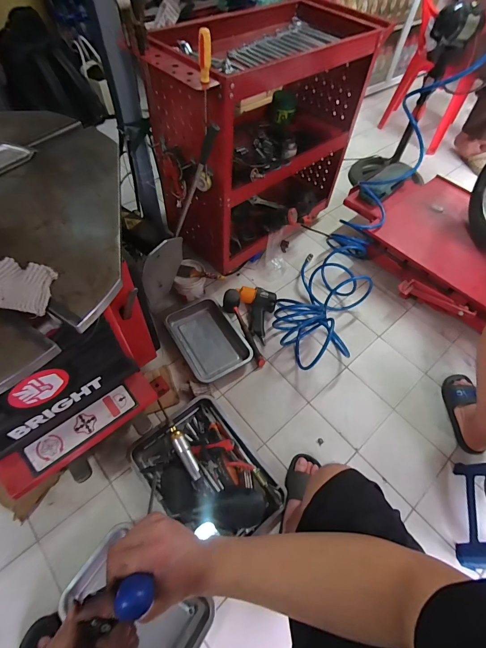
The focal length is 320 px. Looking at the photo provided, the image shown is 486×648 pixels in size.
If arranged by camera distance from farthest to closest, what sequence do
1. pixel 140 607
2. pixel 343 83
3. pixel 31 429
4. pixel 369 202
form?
pixel 369 202 → pixel 343 83 → pixel 31 429 → pixel 140 607

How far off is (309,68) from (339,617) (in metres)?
2.117

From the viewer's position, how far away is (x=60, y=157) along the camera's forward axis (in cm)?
51.0

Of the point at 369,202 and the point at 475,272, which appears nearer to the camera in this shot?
the point at 475,272

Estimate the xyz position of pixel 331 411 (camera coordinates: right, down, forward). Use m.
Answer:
(0.291, 0.285, 1.044)

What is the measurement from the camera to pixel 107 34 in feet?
2.894

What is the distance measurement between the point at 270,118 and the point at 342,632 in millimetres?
1606

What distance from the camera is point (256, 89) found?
1733 mm

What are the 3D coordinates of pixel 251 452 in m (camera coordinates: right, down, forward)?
(0.025, 0.373, 0.924)

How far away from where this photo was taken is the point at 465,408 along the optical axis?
3.339ft

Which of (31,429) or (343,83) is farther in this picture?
(343,83)

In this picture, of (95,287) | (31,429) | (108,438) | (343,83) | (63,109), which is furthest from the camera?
(63,109)

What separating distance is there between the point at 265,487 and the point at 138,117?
1.204 meters

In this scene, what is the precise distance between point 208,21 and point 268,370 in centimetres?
109.9

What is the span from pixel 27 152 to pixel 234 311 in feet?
2.543

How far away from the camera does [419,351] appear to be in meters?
1.205

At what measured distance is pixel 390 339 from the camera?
1.232 meters

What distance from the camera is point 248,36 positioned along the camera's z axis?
1.078 m

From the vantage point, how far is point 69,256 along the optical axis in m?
0.401

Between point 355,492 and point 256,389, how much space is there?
63.8 centimetres

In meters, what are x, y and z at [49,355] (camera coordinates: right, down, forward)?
(-0.204, 0.033, 0.337)

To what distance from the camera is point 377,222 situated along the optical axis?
4.337 ft
